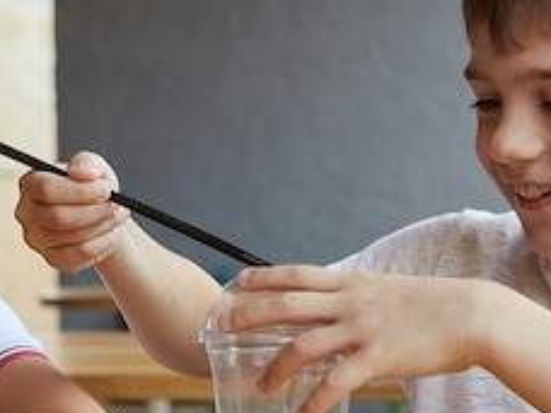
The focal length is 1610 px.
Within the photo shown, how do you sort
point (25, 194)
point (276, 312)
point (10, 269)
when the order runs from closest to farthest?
point (276, 312) → point (25, 194) → point (10, 269)

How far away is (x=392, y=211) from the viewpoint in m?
5.27

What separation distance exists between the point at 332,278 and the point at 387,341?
0.18ft

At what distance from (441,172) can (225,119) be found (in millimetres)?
725

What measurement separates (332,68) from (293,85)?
0.14 metres

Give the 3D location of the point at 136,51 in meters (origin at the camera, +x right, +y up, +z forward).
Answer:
(-0.46, 0.52, 5.38)

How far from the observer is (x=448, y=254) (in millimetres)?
1661

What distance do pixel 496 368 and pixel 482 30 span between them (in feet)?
1.44

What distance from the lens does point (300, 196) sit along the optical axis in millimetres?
5329

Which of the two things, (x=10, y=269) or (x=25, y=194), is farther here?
(x=10, y=269)

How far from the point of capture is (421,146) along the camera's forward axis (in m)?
5.26

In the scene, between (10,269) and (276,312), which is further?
(10,269)

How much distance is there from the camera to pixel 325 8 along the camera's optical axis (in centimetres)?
530

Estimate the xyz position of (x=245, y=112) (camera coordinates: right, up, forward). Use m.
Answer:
(-0.10, 0.31, 5.34)

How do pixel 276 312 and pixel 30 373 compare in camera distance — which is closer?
pixel 276 312

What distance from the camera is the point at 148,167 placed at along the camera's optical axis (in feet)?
17.7

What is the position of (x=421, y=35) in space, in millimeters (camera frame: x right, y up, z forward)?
(469, 552, 5259)

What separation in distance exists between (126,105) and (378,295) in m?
4.40

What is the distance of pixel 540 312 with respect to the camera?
3.62 feet

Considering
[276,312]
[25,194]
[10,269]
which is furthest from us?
[10,269]

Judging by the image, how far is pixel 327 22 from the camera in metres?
5.30

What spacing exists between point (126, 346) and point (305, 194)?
2209 mm

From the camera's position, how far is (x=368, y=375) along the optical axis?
1040 mm
